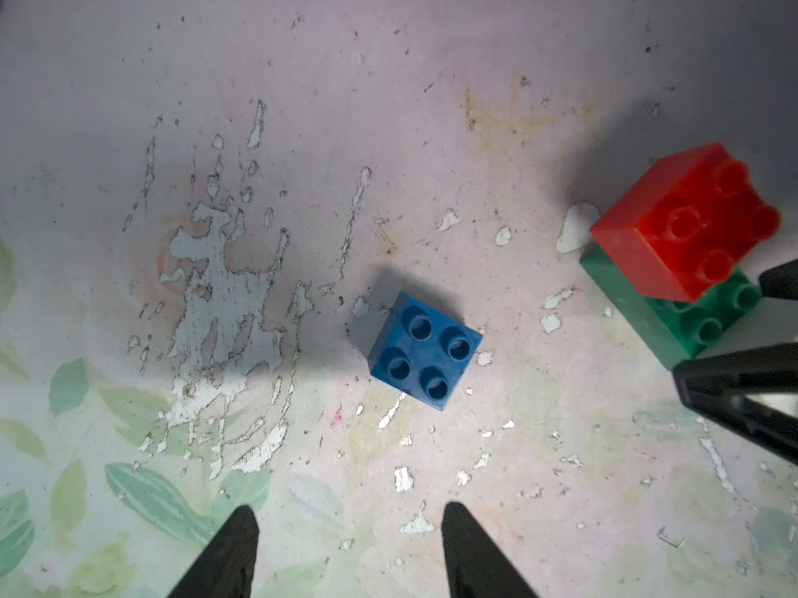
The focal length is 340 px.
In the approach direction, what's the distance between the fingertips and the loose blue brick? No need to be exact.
44 mm.
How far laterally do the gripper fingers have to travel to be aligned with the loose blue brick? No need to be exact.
27 mm right.
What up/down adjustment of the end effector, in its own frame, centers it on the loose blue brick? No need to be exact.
20 mm up.
